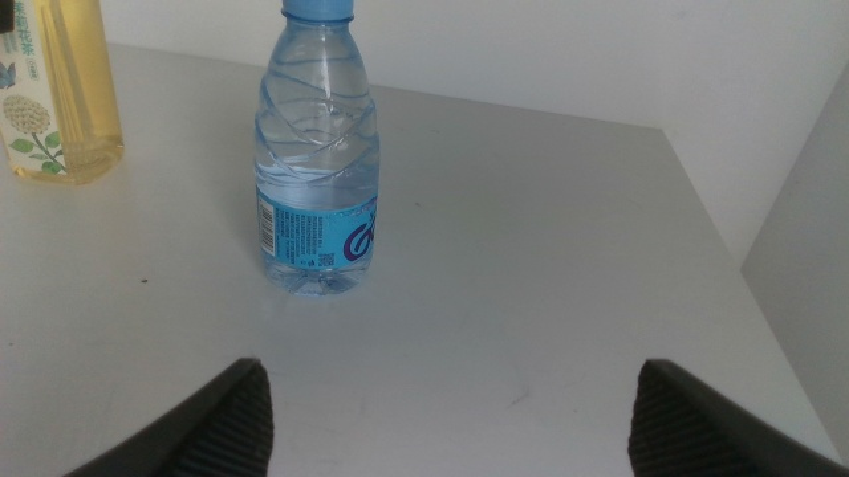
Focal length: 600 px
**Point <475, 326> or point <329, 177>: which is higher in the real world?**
point <329, 177>

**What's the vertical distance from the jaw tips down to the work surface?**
134 millimeters

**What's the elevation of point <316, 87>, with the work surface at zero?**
123 millimeters

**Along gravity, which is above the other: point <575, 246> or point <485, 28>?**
point <485, 28>

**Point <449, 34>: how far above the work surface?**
71 millimeters

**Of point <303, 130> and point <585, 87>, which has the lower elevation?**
point <585, 87>

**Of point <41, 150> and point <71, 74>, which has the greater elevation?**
point <71, 74>

